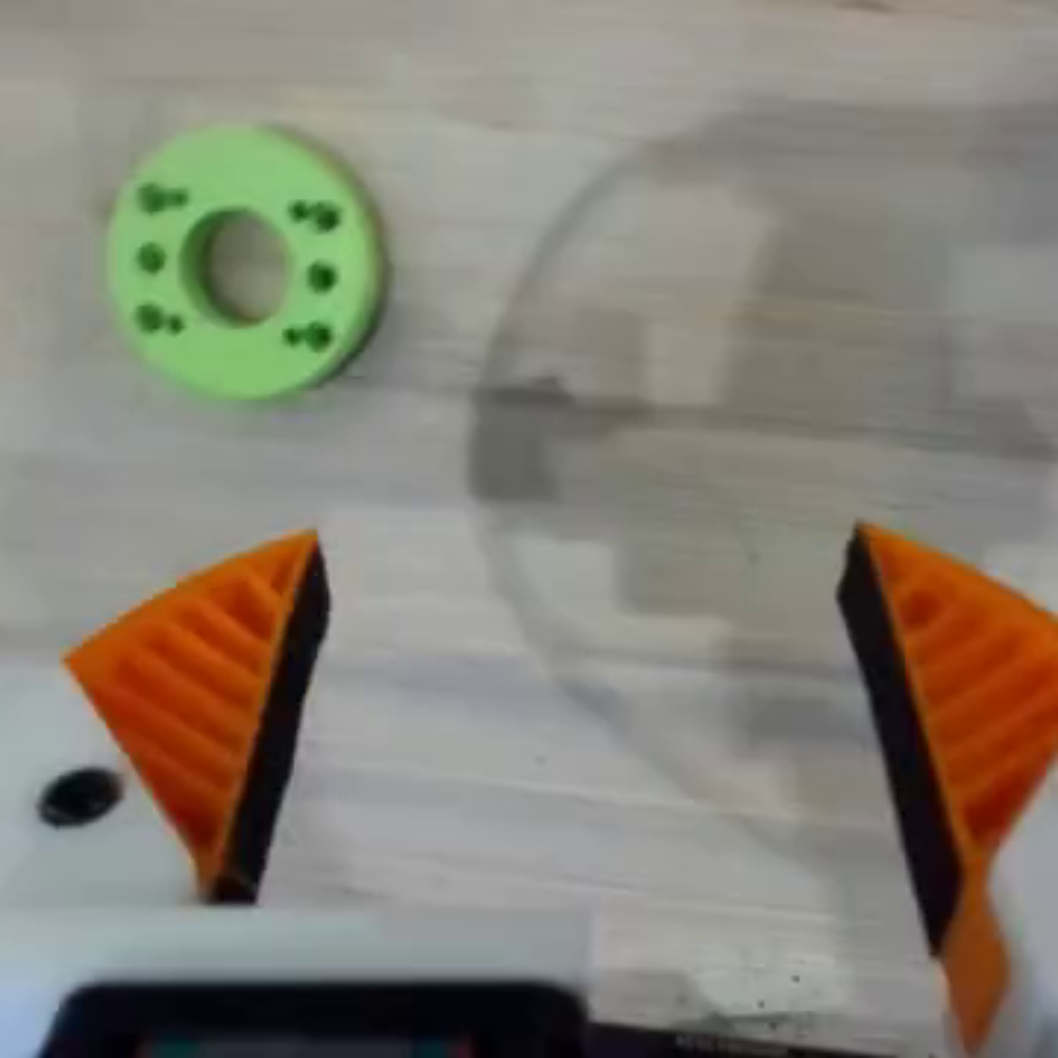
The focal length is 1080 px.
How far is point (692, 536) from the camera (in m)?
0.383
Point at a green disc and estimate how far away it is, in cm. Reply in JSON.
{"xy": [230, 171], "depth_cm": 34.5}
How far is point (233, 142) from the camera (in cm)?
34.4
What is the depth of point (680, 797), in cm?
40.7
